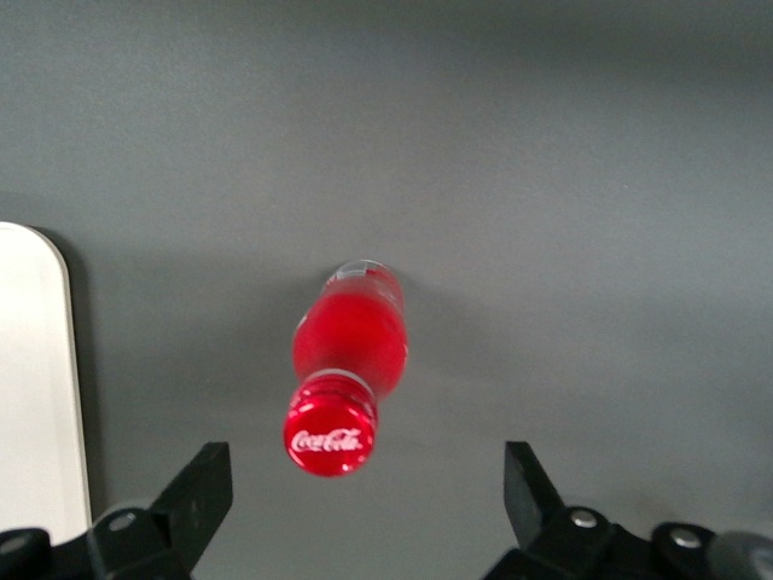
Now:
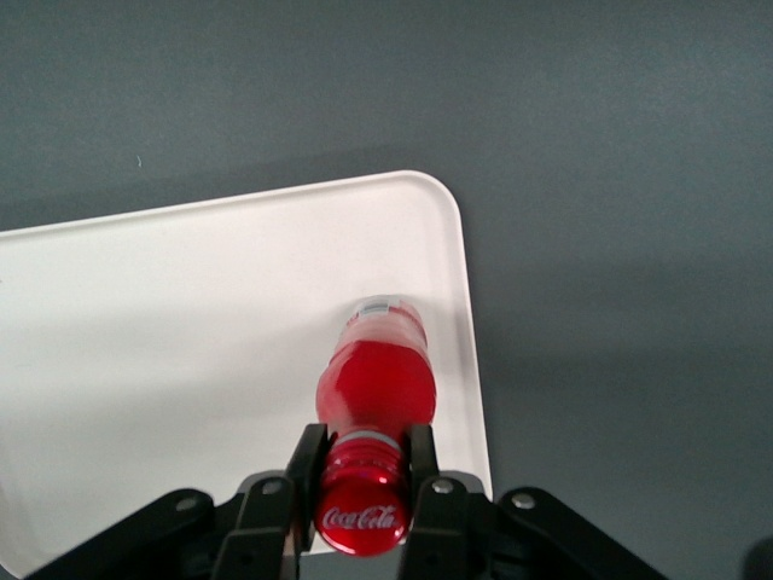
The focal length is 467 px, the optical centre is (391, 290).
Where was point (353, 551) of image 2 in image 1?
moved
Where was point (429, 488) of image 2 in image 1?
on the gripper
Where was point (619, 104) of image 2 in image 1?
[214, 205]
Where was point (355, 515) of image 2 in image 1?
moved
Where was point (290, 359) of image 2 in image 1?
out of view
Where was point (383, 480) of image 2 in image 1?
moved
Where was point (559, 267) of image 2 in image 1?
[151, 347]
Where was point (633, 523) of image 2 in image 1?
out of view
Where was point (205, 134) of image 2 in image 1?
out of view
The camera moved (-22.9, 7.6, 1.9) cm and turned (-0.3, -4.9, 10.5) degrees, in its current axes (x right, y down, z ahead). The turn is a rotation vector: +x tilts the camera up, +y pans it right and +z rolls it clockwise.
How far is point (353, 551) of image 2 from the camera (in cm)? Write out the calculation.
Match in image 1: it moved, so can't triangulate
Estimated depth ≈ 12.3 cm
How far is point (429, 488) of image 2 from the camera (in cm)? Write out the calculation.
Match in image 1: it moves with the camera, so can't triangulate
Estimated depth ≈ 10.7 cm
